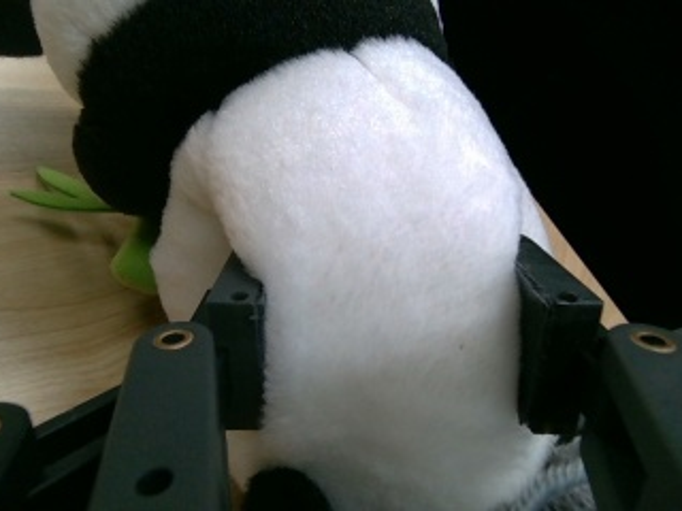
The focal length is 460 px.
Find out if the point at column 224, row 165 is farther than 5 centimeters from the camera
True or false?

true

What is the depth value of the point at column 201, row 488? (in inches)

1.8 inches

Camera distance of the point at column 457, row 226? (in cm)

8.3 centimeters

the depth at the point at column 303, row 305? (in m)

0.082 meters

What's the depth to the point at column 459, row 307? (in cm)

8.2 centimeters

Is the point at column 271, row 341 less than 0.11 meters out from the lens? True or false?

true

